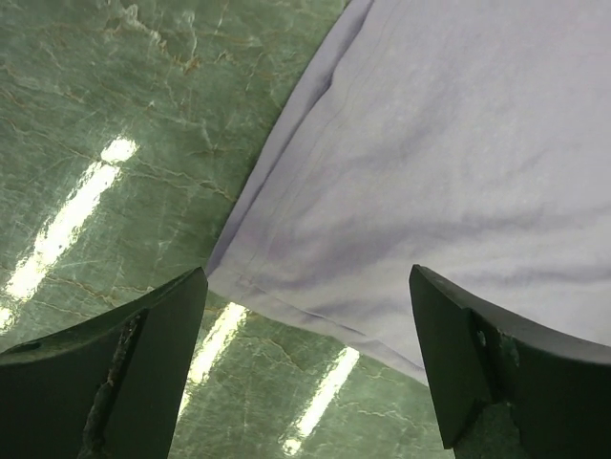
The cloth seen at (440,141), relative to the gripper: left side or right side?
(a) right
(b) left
a

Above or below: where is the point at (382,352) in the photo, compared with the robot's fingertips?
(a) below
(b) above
a

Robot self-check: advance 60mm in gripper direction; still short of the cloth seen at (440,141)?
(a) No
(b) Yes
b

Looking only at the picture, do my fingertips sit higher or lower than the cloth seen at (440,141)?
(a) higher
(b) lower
b

